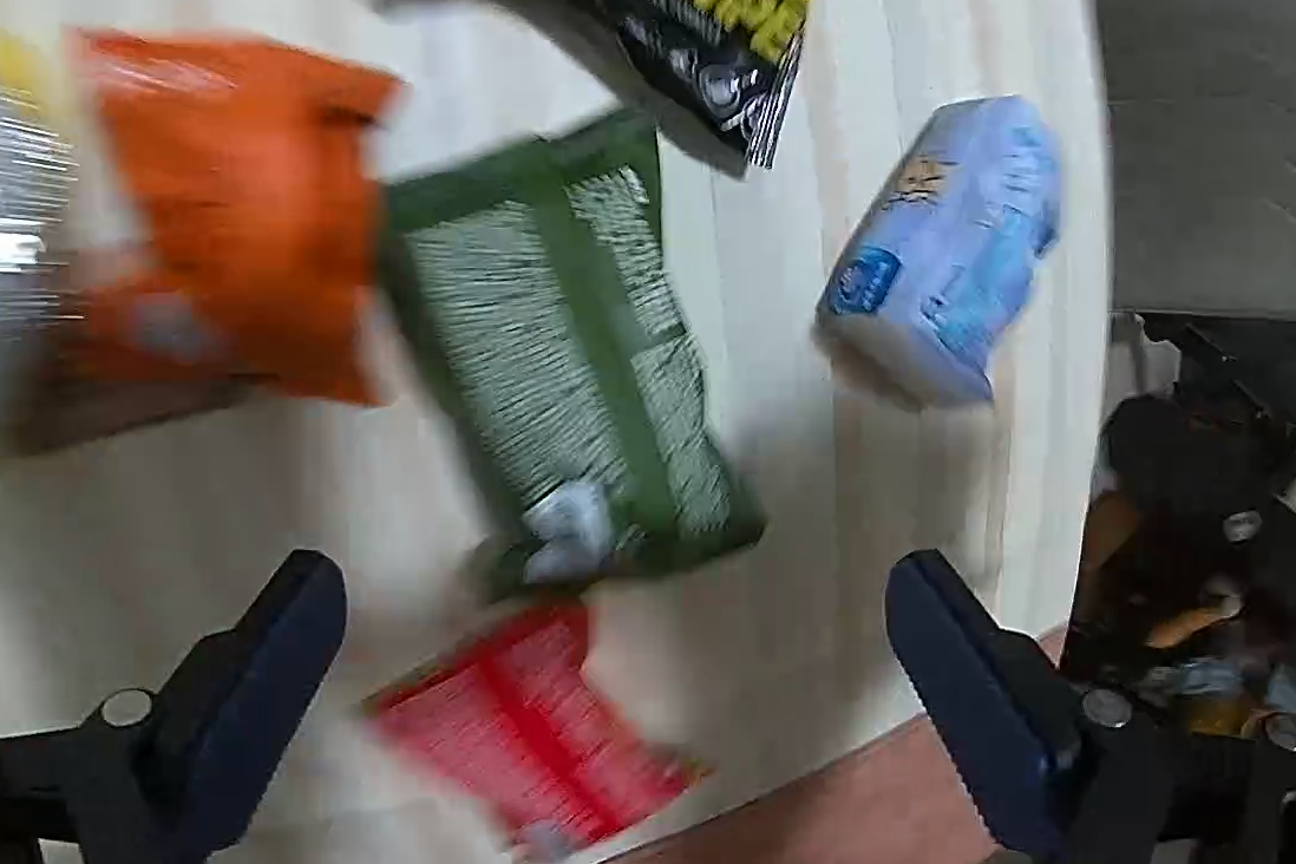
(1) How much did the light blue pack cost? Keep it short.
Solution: Can't tell from the photo
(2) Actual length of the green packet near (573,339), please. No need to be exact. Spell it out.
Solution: Eleven centimetres
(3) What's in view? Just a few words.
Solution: Several colourful packets, pale table, gripper fingers
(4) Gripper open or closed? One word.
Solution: Open
